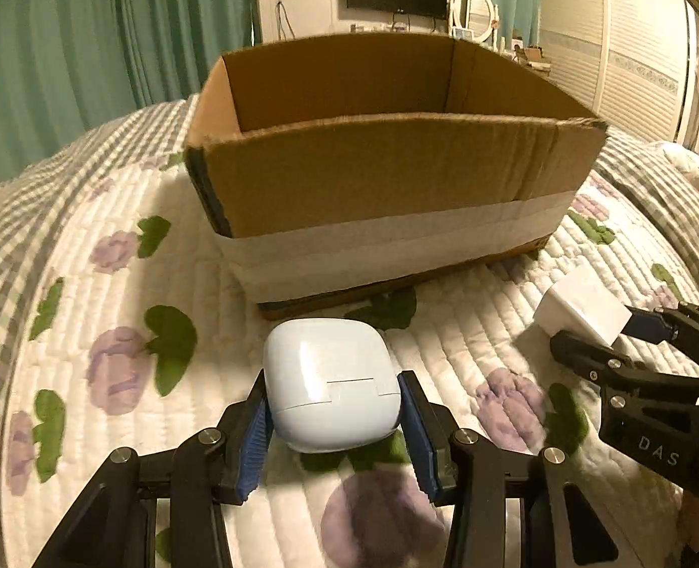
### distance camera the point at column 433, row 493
62 millimetres

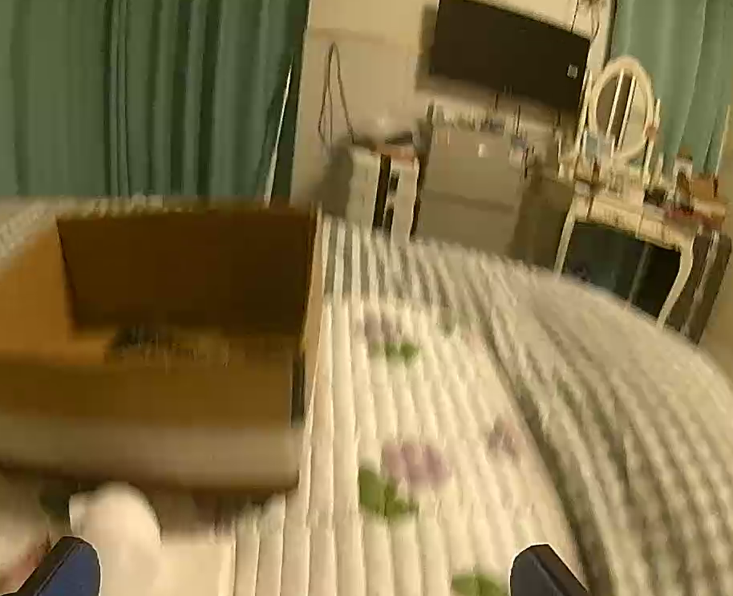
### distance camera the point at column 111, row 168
2144 millimetres

